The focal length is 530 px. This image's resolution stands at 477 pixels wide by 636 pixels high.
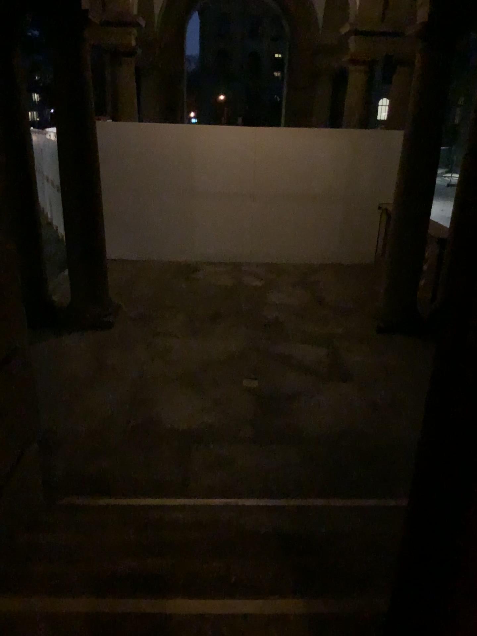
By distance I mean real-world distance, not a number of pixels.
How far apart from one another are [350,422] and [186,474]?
1443mm

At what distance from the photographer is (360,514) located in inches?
116

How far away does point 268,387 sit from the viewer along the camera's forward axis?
4.74 m

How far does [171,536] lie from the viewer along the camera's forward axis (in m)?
2.47

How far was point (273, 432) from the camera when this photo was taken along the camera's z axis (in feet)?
13.4

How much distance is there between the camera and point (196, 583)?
1.92 meters

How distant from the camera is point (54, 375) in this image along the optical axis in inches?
190

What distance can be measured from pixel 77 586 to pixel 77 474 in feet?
5.35

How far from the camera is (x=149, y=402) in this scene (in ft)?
14.6

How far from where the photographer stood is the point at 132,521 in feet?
8.87

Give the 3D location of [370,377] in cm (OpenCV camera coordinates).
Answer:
(125, 63, 495)

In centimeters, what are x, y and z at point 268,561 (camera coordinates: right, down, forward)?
(13, 103, 217)

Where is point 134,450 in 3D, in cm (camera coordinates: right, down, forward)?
(-75, 100, 381)

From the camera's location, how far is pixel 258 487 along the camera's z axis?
341cm
